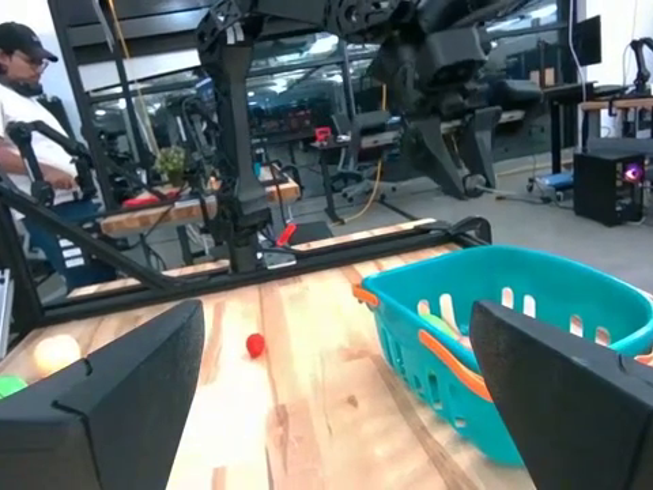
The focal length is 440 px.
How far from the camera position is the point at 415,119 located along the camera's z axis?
1.329 ft

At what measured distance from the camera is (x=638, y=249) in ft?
9.183

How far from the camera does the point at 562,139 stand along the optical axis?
4349mm

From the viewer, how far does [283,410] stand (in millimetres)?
414

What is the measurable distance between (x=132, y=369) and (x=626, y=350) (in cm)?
30.6

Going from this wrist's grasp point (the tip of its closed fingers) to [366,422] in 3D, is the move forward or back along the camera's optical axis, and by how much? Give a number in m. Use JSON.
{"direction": "forward", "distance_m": 0.272}

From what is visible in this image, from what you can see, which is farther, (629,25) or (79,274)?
(629,25)

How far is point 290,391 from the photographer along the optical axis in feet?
1.446

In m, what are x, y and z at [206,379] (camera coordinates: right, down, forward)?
(-0.133, 0.147, 0.483)

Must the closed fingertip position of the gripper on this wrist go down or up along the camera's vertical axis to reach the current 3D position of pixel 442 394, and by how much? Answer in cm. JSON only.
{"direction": "down", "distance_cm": 9.8}

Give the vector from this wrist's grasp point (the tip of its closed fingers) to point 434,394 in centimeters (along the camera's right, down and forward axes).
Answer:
(8.2, 10.4, 25.7)

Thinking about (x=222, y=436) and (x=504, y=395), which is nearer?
(x=504, y=395)

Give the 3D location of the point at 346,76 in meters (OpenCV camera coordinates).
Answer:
(0.204, -1.777, 4.688)

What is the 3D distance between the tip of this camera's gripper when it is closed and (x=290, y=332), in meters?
0.465

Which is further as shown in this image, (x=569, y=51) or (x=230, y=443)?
(x=569, y=51)

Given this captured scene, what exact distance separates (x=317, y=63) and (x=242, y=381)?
4.637 metres

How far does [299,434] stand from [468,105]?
0.332 m

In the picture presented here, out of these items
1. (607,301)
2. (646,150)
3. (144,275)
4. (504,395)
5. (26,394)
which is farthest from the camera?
(646,150)

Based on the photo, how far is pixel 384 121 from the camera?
1.356ft

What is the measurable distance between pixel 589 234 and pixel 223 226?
318.1 centimetres

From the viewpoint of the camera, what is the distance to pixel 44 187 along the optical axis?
65.77 inches

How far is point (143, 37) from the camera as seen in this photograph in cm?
449.4

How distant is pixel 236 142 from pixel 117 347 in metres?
0.629

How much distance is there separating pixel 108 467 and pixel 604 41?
14.656 ft

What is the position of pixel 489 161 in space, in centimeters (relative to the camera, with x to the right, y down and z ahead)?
(14.7, -7.6, 40.8)

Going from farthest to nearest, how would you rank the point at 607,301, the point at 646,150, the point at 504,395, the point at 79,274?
the point at 646,150, the point at 79,274, the point at 607,301, the point at 504,395

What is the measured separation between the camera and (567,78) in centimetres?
378.9
